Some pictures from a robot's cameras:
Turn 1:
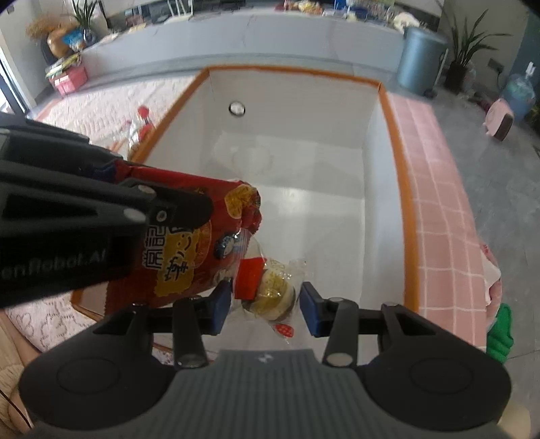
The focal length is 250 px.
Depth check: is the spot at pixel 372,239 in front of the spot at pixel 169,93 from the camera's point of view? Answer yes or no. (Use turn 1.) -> Yes.
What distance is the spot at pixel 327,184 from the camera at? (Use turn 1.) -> It's roughly 30.4 centimetres from the lens.
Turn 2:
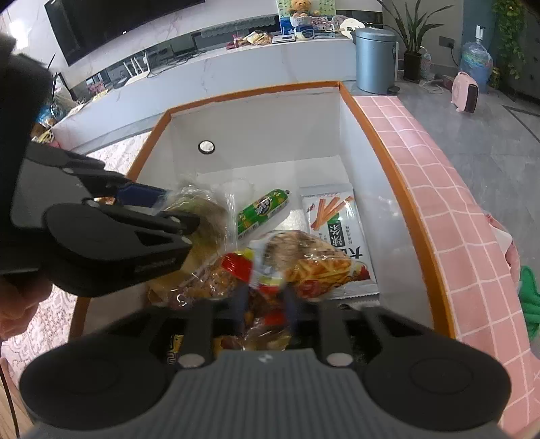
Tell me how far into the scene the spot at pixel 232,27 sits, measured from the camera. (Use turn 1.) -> It's about 119.2 centimetres away.
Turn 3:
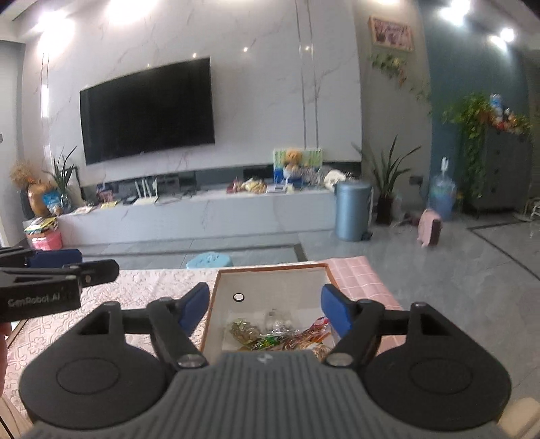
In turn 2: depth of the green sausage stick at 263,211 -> Maybe 27.2 centimetres.
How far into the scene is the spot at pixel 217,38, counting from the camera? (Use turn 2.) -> It's about 138.8 centimetres away.
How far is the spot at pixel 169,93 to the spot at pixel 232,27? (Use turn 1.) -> Around 122.7 centimetres.
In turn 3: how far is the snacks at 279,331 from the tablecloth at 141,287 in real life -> Around 40.4 centimetres.
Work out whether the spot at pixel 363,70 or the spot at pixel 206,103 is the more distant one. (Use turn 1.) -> The spot at pixel 363,70.
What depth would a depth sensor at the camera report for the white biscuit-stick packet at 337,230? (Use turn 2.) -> It's 25.7 centimetres away.
